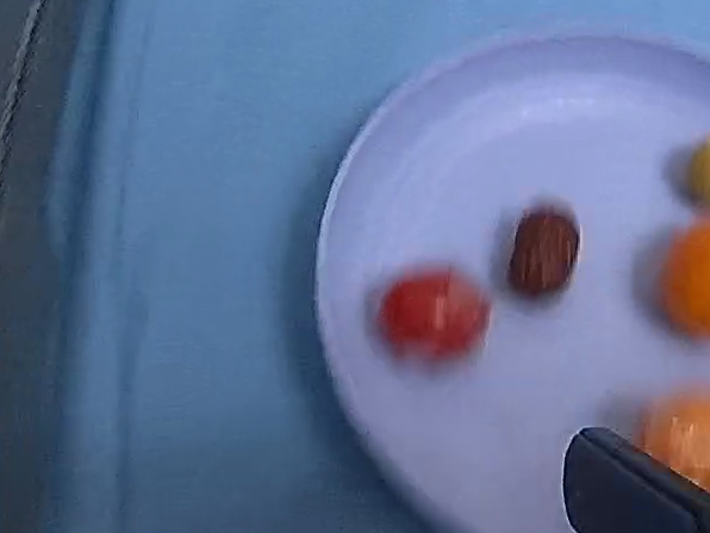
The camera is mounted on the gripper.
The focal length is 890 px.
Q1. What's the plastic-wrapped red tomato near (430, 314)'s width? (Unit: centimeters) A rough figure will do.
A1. 3 centimeters.

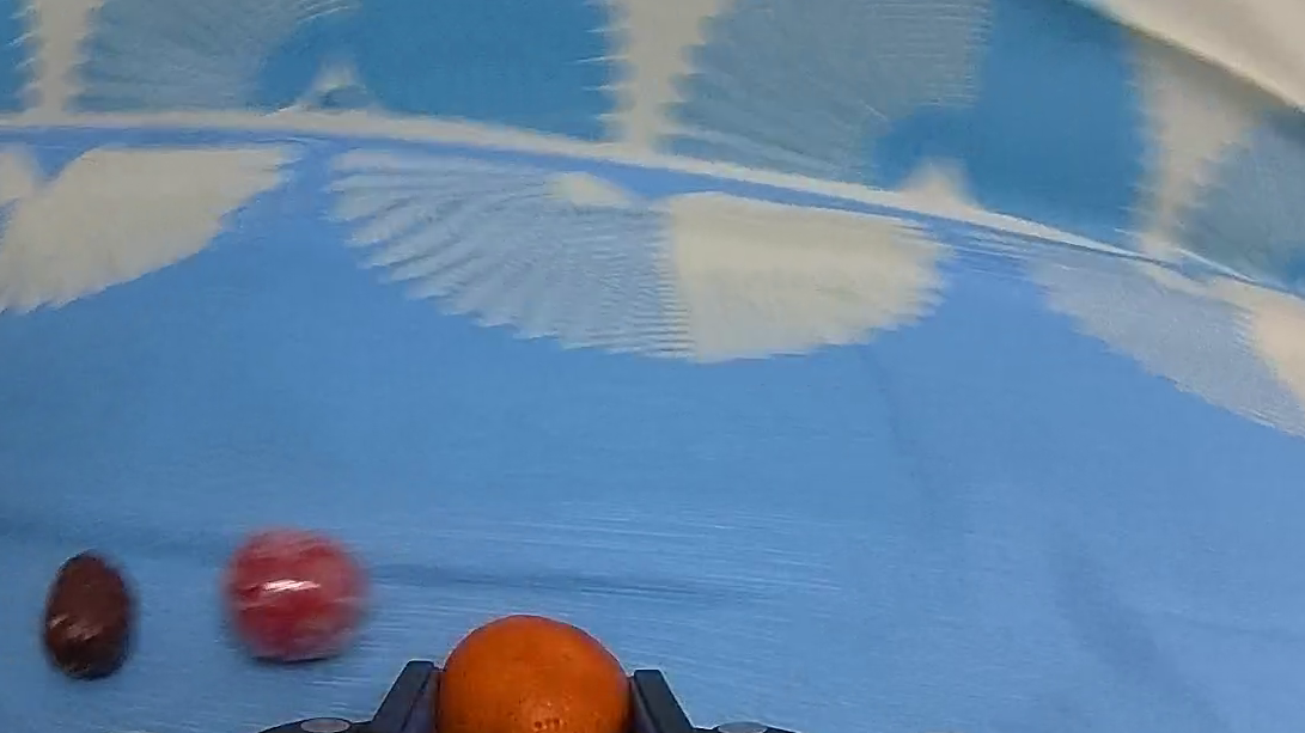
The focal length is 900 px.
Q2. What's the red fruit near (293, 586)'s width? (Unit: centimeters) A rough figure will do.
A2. 3 centimeters.

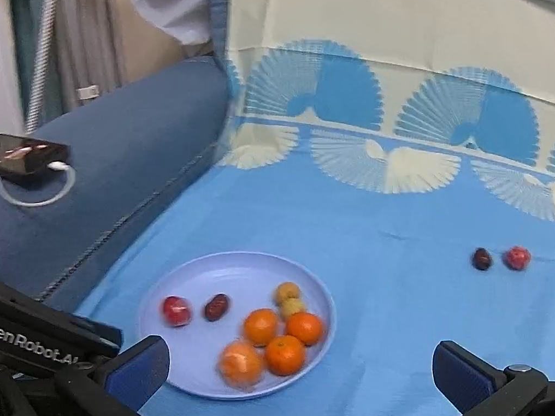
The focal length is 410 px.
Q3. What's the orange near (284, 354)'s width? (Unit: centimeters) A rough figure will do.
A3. 4 centimeters.

